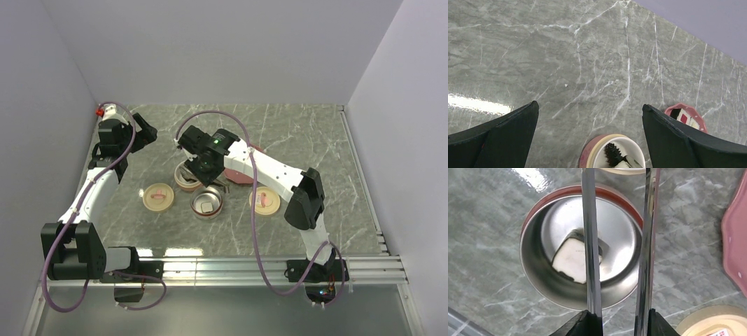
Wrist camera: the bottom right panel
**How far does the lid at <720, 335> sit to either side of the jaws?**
Right by 11.9 centimeters

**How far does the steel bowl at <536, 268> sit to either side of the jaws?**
Left by 8.1 centimeters

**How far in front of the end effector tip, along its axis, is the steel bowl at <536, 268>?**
Roughly 8.7 centimeters

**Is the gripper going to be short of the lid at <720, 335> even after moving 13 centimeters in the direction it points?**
No

